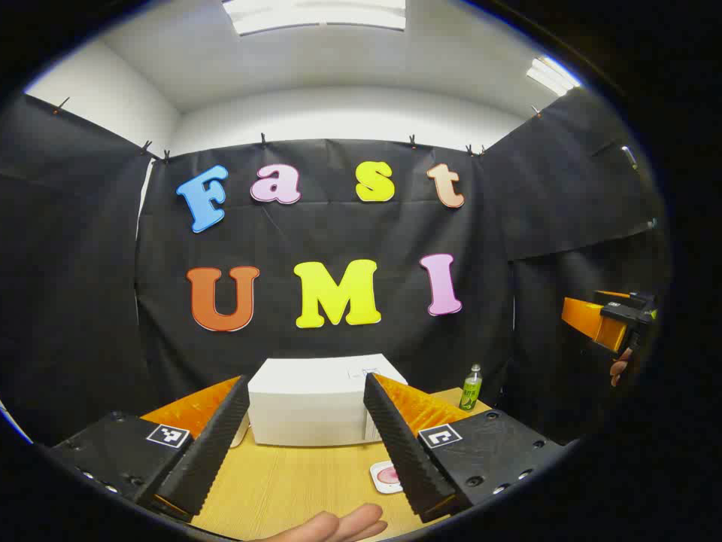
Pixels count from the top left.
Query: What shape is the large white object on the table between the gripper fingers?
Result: A rectangular box shape.
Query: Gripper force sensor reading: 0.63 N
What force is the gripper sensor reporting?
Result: 0.63 N
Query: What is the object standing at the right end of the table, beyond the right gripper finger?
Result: It is a bottle with a green label.
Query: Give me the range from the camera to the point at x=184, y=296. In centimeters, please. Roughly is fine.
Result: Approximately 76 cm.
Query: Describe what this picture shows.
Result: A fisheye view shows two black and orange gripper fingers over a wooden table with a white box-like object, a bottle and a person's hand, in front of a black curtain with colourful letters spelling "Fast UMI".
